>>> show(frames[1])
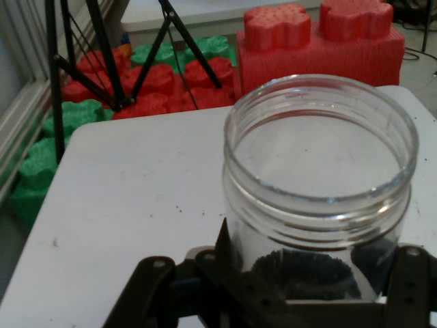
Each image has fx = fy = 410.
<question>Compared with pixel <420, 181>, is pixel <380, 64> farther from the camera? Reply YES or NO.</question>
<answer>YES</answer>
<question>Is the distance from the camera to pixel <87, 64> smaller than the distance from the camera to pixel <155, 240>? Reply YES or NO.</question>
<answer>NO</answer>
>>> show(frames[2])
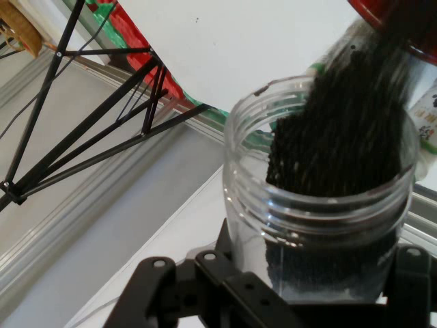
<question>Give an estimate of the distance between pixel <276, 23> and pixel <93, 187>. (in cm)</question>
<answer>86.3 cm</answer>
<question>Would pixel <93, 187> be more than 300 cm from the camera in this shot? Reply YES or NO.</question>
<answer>NO</answer>
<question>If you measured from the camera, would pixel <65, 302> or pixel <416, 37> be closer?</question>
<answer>pixel <416, 37></answer>
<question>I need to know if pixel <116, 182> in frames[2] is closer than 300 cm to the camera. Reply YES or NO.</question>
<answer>YES</answer>
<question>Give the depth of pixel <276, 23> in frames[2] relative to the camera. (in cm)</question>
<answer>41.0 cm</answer>
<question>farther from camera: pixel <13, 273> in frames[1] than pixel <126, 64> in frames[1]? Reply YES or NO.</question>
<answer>NO</answer>
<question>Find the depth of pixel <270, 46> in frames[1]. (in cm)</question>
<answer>78.5 cm</answer>
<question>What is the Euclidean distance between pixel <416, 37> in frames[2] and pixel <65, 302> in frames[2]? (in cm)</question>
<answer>95.6 cm</answer>
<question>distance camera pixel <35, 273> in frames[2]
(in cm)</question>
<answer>109.3 cm</answer>
